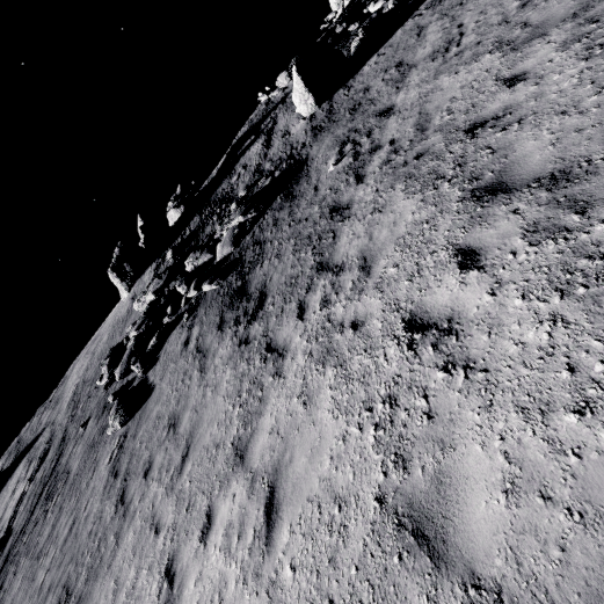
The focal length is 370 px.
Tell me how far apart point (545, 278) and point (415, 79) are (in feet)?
32.1

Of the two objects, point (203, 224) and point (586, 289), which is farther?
point (203, 224)

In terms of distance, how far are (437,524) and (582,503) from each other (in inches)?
43.8

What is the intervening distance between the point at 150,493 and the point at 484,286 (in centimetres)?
867

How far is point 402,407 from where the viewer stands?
162 inches

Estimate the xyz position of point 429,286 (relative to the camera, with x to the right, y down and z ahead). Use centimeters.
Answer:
(168, -21, 484)

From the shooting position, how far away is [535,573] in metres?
2.39

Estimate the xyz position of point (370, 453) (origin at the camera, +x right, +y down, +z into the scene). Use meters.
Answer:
(0.75, 1.65, 4.13)

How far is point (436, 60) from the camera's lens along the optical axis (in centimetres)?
1021

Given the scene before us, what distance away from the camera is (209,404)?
902 cm

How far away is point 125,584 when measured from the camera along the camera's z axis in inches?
294

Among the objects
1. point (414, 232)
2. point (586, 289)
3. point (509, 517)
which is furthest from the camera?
point (414, 232)

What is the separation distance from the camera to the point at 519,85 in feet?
19.7

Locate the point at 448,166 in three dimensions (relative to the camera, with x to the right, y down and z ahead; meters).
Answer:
(2.55, -2.38, 6.30)

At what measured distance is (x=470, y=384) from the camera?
3541 mm

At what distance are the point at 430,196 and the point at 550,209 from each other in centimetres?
244

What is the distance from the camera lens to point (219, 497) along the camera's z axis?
6.51 meters

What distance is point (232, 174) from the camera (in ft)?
67.1

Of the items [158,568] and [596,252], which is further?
[158,568]

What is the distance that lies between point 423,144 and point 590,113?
148 inches

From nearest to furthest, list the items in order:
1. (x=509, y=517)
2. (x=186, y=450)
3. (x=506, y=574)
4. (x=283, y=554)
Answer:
(x=506, y=574) < (x=509, y=517) < (x=283, y=554) < (x=186, y=450)

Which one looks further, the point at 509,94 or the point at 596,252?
the point at 509,94

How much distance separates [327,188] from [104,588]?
11.0 m
